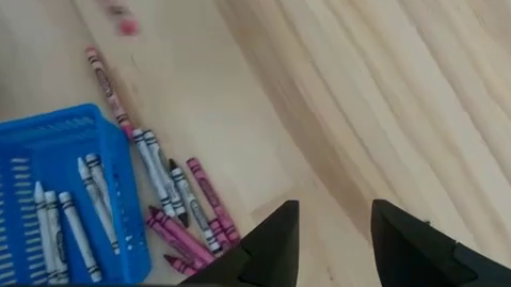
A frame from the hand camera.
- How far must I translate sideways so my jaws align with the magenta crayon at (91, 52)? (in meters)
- Looks like 0.207 m to the left.
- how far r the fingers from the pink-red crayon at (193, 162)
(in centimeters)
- Looks like 22.2 cm.
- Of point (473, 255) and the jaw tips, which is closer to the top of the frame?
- The jaw tips are nearer the top of the frame than point (473, 255).
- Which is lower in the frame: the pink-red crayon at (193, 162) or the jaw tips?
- In the frame, the jaw tips appear lower than the pink-red crayon at (193, 162).
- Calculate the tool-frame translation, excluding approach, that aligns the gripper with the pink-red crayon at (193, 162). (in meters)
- The gripper should go 0.108 m to the left and 0.059 m down.
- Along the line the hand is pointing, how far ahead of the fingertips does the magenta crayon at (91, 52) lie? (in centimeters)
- Roughly 23.1 cm ahead of the tips.
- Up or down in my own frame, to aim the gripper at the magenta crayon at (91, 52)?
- In the tool frame, the vertical direction toward the magenta crayon at (91, 52) is up.
